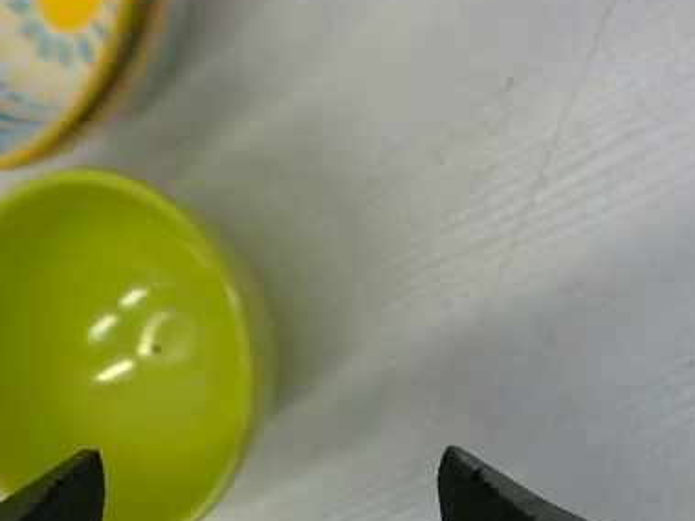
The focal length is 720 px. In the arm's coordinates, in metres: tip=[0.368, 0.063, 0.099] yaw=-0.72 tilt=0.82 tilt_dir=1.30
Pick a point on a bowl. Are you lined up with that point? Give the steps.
Bowl: pixel (103, 329)
Where the gripper would land, going straight down: (397, 382)
Offset right in the picture ≈ -0.097 m
Offset up in the picture ≈ 0.015 m
Picture right, in the arm's axes = (cos(yaw), sin(yaw)) = (cos(-0.72), sin(-0.72)) = (0.752, -0.659)
Picture up, in the arm's axes = (-sin(yaw), cos(yaw)) = (0.659, 0.752)
Move = offset right × picture right + offset up × picture up = -0.097 × (0.752, -0.659) + 0.015 × (0.659, 0.752) = (-0.063, 0.075) m
Goal = tip + move = (0.368, 0.063) + (-0.063, 0.075) = (0.305, 0.138) m
Length of the move = √((-0.063)² + 0.075²) = 0.098 m
Lined up (within 0.02 m)? 0.098 ≥ 0.02, so no
